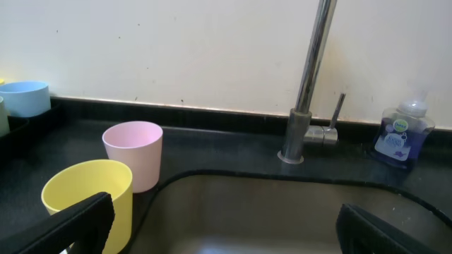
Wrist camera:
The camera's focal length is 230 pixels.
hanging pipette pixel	No hanging pipette visible
